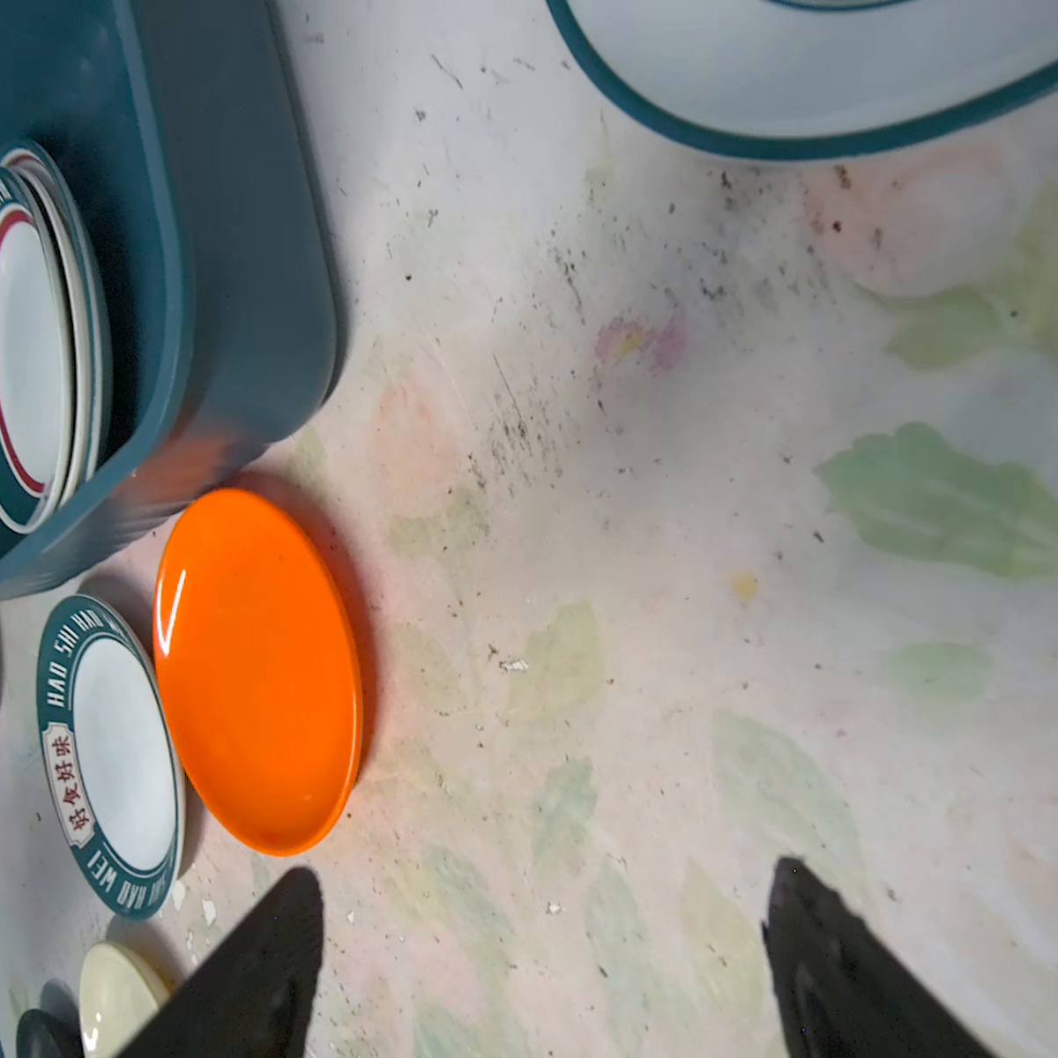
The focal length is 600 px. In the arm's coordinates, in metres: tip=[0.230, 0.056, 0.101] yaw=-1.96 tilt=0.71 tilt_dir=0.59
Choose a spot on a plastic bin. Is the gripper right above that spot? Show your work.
Plastic bin: at (147, 90)
Going straight down, the gripper lands at: (717, 716)
Offset right in the image ≈ -0.135 m
Offset up in the image ≈ 0.163 m
Image right, in the arm's axes = (cos(yaw), sin(yaw)) = (cos(-1.96), sin(-1.96)) = (-0.379, -0.925)
Image up, in the arm's axes = (-sin(yaw), cos(yaw)) = (0.925, -0.379)
Move = offset right · image right + offset up · image up = -0.135 · (-0.379, -0.925) + 0.163 · (0.925, -0.379) = (0.202, 0.063) m
Goal = tip + move = (0.230, 0.056) + (0.202, 0.063) = (0.432, 0.119) m
Distance to move = √(0.202² + 0.063²) = 0.212 m
Lined up (within 0.02 m)? 0.212 ≥ 0.02, so no
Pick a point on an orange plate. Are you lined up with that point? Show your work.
Orange plate: at (259, 681)
Going straight down, the gripper lands at: (717, 716)
Offset right in the image ≈ -0.211 m
Offset up in the image ≈ -0.023 m, after correcting for the viewing angle (in raw pixels, the point is above the landing spot)
Image right, in the arm's axes = (cos(yaw), sin(yaw)) = (cos(-1.96), sin(-1.96)) = (-0.379, -0.925)
Image up, in the arm's axes = (-sin(yaw), cos(yaw)) = (0.925, -0.379)
Move = offset right · image right + offset up · image up = -0.211 · (-0.379, -0.925) + (-0.023) · (0.925, -0.379) = (0.059, 0.204) m
Goal = tip + move = (0.230, 0.056) + (0.059, 0.204) = (0.289, 0.260) m
Distance to move = √(0.059² + 0.204²) = 0.212 m
Lined up (within 0.02 m)? 0.212 ≥ 0.02, so no
